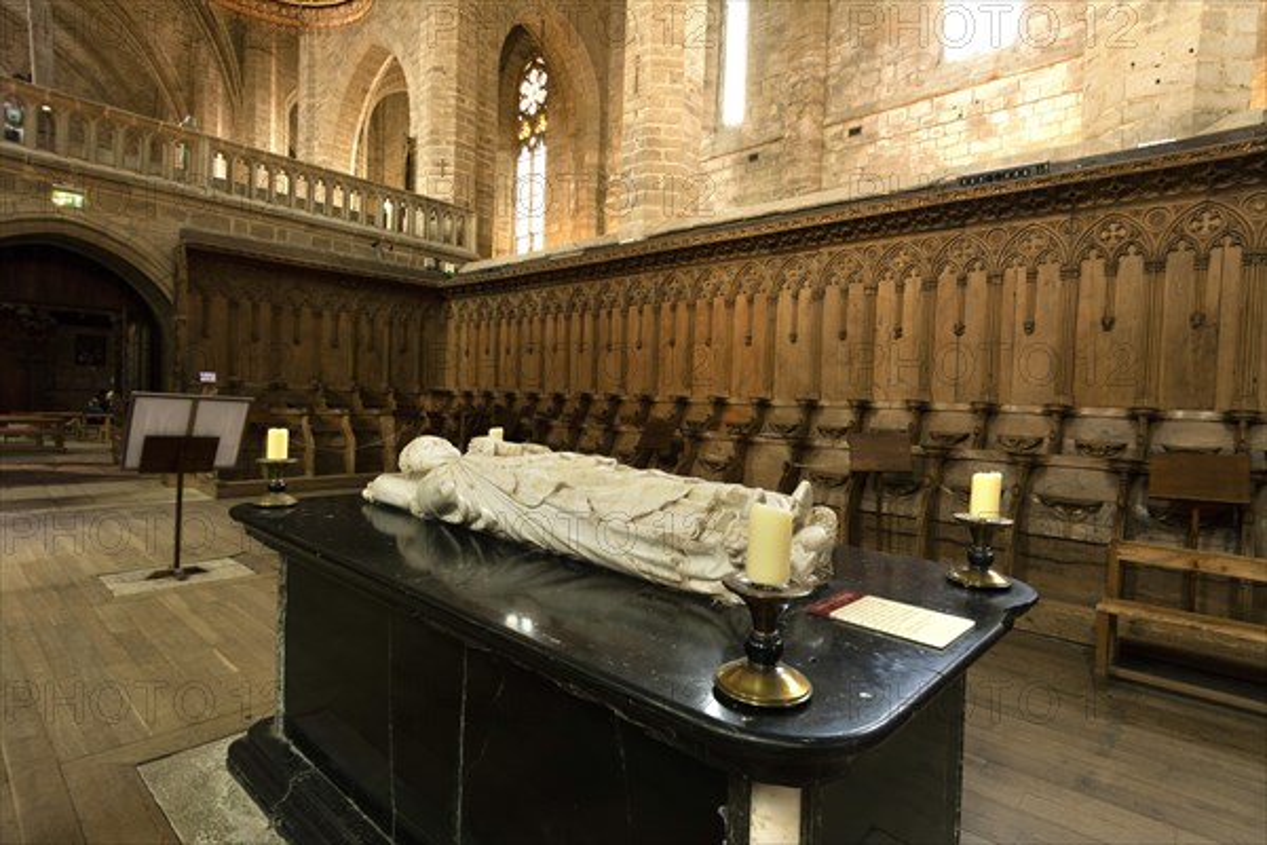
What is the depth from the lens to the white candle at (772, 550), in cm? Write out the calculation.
Edge pixels: (772, 504), (766, 586)
Real size parallel to the image plane ≈ 12.8 cm
Apparent size = √((772 - 766)² + (586 - 504)²) = 82 px
Focal length ≈ 650 px
Distance = focal length · real size / apparent size = 650 · 12.8 / 82 = 101.5 cm
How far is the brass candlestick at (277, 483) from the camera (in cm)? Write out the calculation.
Edge pixels: (277, 458), (277, 508)
Real size parallel to the image plane ≈ 19.1 cm
Apparent size = 508 - 458 = 50 px
Distance = focal length · real size / apparent size = 650 · 19.1 / 50 = 248.3 cm
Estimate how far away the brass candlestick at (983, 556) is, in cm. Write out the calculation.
Edge pixels: (977, 516), (977, 590)
Real size parallel to the image plane ≈ 19.5 cm
Apparent size = 590 - 516 = 74 px
Distance = focal length · real size / apparent size = 650 · 19.5 / 74 = 171.3 cm
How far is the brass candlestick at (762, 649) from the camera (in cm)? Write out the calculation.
Edge pixels: (763, 584), (763, 710)
Real size parallel to the image plane ≈ 19.6 cm
Apparent size = 710 - 584 = 126 px
Distance = focal length · real size / apparent size = 650 · 19.6 / 126 = 101.1 cm
